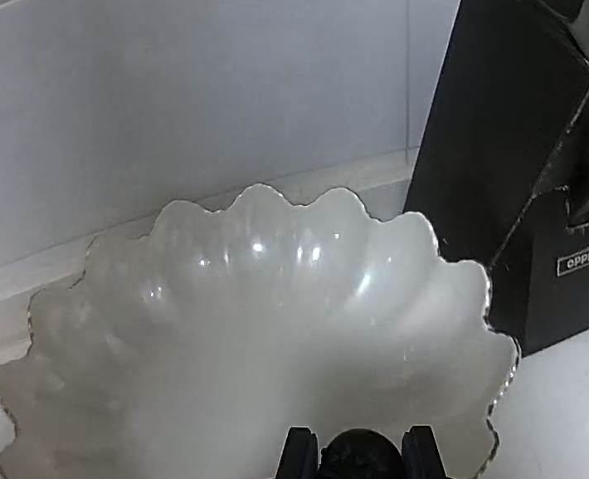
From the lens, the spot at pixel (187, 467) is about 0.265 metres away.
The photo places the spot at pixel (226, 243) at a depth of 0.369 metres.
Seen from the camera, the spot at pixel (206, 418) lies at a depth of 0.291 metres.
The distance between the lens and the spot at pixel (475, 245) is 0.315 metres.
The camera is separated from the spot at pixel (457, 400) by 0.244 metres.
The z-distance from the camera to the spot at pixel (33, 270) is 0.366 metres.
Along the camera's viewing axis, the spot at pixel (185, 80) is 0.339 metres out.
